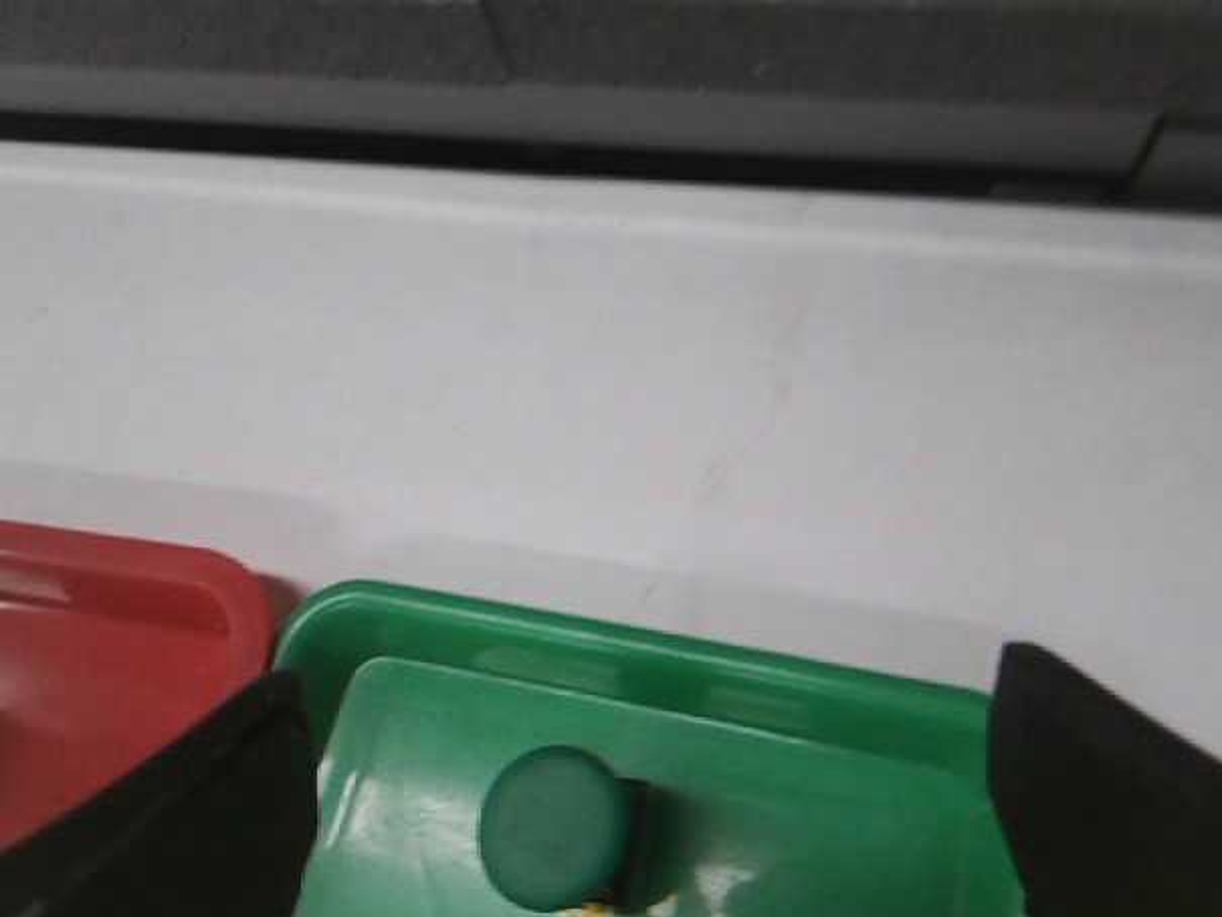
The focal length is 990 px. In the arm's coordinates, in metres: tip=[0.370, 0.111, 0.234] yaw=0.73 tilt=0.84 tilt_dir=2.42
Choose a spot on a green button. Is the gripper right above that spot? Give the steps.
Green button: at (554, 817)
Where the gripper would land: (762, 884)
Gap right in the image ~ -0.046 m
Gap up in the image ~ 0.010 m
Image right, in the arm's axes = (cos(yaw), sin(yaw)) = (cos(0.73), sin(0.73)) = (0.745, 0.667)
Image up, in the arm's axes = (-sin(yaw), cos(yaw)) = (-0.667, 0.745)
Move = gap right * image right + gap up * image up = -0.046 * (0.745, 0.667) + 0.010 * (-0.667, 0.745) = (-0.041, -0.023) m
Target = tip + move = (0.370, 0.111) + (-0.041, -0.023) = (0.329, 0.088) m
Distance to move = sqrt((-0.041)**2 + (-0.023)**2) = 0.047 m
Lined up (within 0.02 m)? 0.047 >= 0.02, so no
